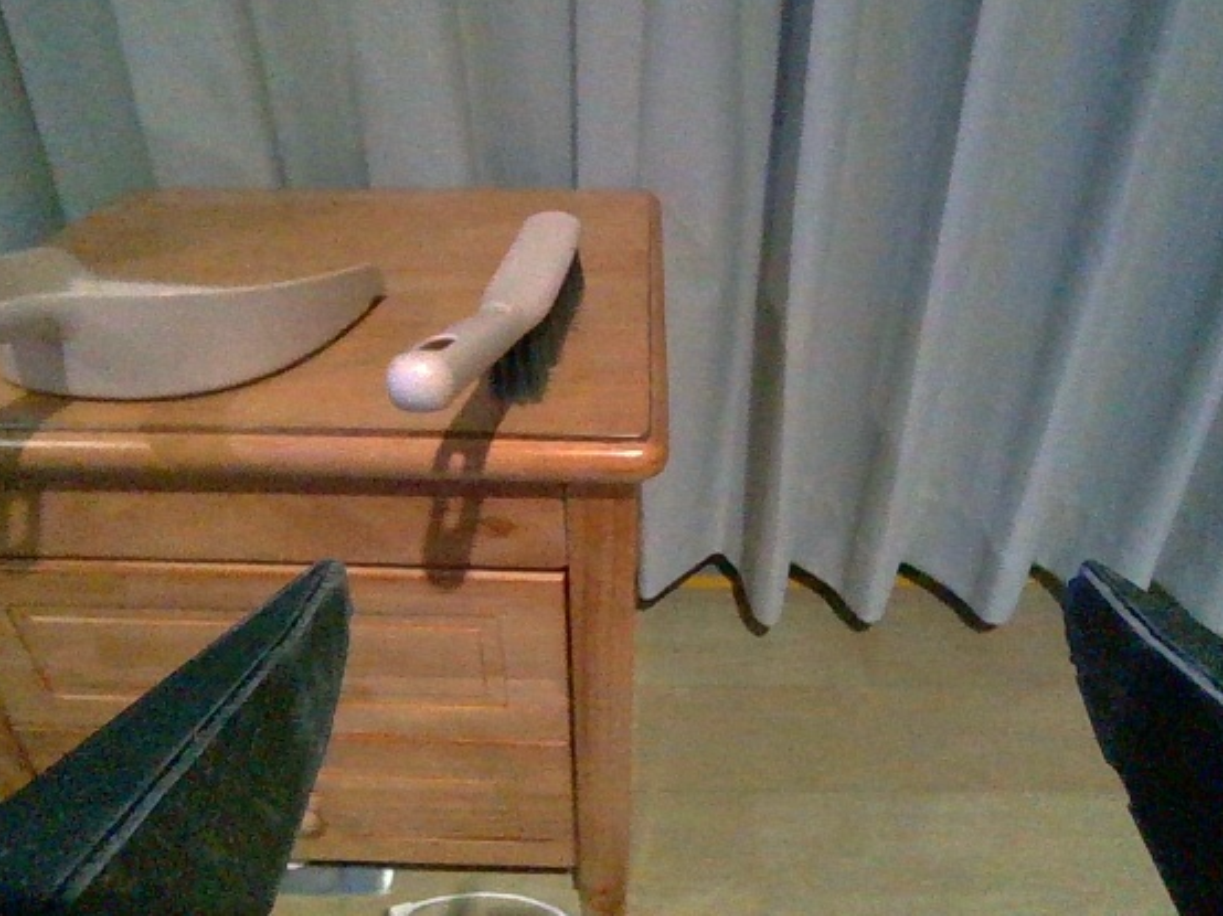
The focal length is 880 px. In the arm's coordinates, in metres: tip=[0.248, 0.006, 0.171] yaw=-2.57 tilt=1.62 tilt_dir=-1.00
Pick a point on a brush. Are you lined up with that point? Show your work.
Brush: at (537, 285)
Going straight down, the gripper lands: below the image
Gap right in the image ≈ -0.060 m
Gap up in the image ≈ 0.361 m
Image right, in the arm's axes = (cos(yaw), sin(yaw)) = (cos(-2.57), sin(-2.57)) = (-0.841, -0.541)
Image up, in the arm's axes = (-sin(yaw), cos(yaw)) = (0.541, -0.841)
Move = gap right * image right + gap up * image up = -0.060 * (-0.841, -0.541) + 0.361 * (0.541, -0.841) = (0.246, -0.271) m
New position = tip + move = (0.248, 0.006) + (0.246, -0.271) = (0.494, -0.265) m
Distance to move = sqrt(0.246^2 + (-0.271)^2) = 0.366 m
Lined up (within 0.02 m)? 0.366 >= 0.02, so no
